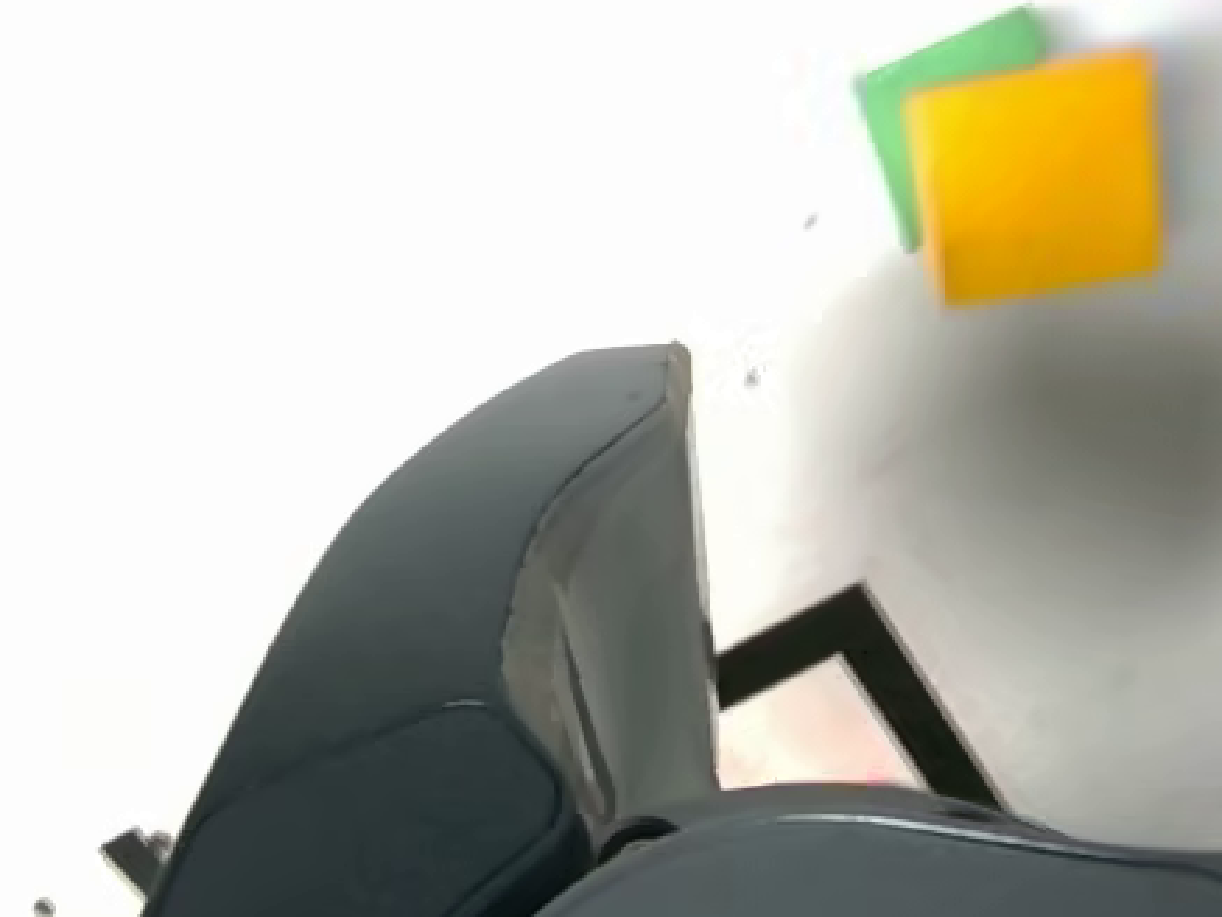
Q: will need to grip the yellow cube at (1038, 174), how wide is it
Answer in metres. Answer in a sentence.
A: The real width of the yellow cube at (1038, 174) is roughly 0.046 metres.
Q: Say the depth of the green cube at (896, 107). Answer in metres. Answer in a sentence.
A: The green cube at (896, 107) is at a depth of 0.233 metres.
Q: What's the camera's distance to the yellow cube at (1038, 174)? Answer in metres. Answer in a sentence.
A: The distance from the camera to the yellow cube at (1038, 174) is 0.215 metres.
